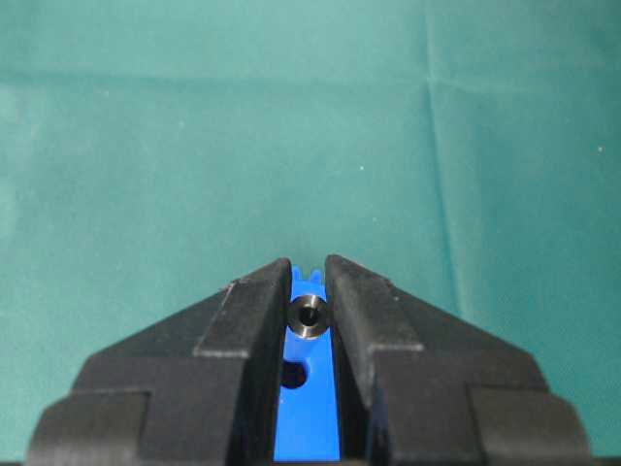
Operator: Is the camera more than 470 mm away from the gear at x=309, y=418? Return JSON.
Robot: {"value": false}
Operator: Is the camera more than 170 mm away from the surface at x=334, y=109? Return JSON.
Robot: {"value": true}
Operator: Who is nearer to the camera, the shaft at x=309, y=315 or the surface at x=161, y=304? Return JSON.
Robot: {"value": "shaft at x=309, y=315"}
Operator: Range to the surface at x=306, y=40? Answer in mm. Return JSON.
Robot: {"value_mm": 327}
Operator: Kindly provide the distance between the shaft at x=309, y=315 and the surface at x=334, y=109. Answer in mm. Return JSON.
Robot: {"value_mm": 174}
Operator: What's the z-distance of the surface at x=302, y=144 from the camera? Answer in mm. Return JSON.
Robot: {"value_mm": 307}
